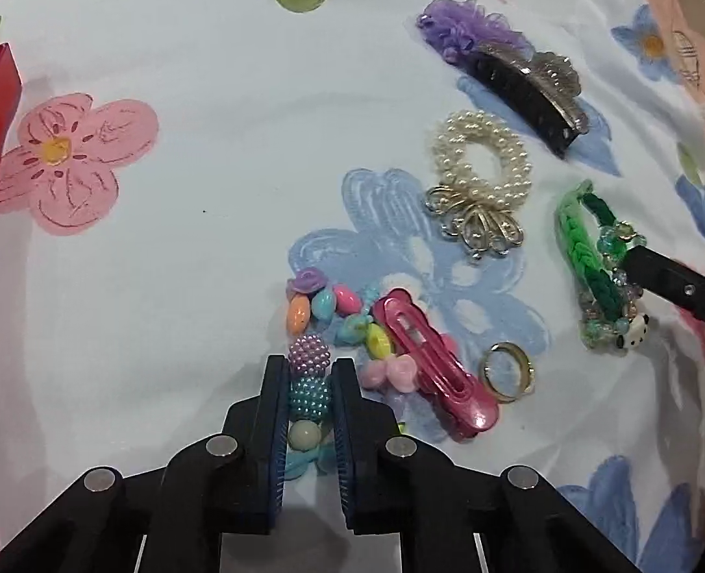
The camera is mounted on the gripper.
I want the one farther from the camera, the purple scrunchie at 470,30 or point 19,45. The purple scrunchie at 470,30
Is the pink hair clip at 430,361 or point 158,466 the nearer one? Point 158,466
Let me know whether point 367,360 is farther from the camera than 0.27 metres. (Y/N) N
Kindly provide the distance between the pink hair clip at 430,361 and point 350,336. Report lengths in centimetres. 2.9 centimetres
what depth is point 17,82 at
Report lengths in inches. 4.9 inches
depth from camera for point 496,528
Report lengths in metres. 0.067 metres
